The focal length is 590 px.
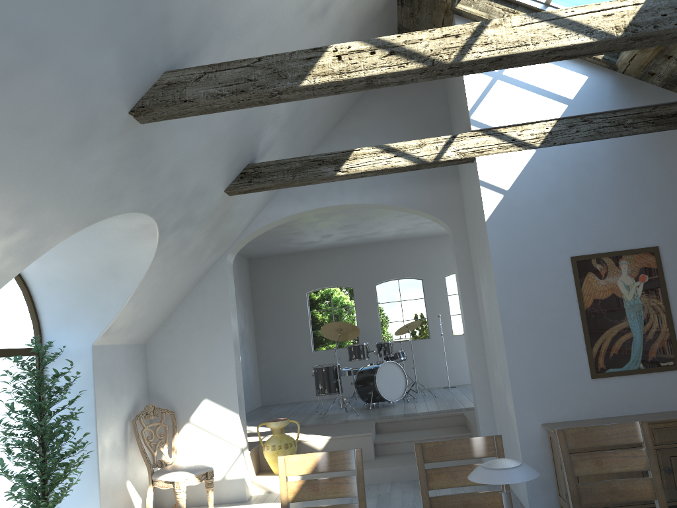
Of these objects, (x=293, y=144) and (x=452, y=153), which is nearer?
(x=452, y=153)

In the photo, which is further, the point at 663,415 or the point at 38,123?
the point at 663,415

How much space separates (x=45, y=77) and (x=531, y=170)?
13.0 feet

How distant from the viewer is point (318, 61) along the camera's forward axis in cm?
349

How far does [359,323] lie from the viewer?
38.1 ft

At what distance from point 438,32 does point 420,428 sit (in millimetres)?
5720

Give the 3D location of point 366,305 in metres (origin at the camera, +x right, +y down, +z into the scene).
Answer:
(0.56, 1.02, 11.65)

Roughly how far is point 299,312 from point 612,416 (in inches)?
296

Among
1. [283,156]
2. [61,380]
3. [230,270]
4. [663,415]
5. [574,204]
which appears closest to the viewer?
[663,415]

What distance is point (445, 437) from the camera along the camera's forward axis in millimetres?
7148

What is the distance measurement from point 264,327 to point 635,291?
797 centimetres

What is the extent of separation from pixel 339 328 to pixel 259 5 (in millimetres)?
5963

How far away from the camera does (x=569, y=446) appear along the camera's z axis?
3.05 meters

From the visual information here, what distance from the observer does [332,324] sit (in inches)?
355

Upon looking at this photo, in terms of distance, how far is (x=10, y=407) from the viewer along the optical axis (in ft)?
15.5

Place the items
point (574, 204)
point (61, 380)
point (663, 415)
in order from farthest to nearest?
point (61, 380)
point (574, 204)
point (663, 415)

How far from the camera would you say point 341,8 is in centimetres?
488

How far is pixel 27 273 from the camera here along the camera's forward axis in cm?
538

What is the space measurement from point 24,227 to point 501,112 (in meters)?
3.99

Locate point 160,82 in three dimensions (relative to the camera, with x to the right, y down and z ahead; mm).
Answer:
(-1084, -1048, 3581)

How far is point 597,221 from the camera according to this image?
5.12 m

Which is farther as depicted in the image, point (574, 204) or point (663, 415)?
point (574, 204)

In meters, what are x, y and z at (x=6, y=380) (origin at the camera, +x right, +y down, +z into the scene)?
(-2.87, 1.09, 5.07)
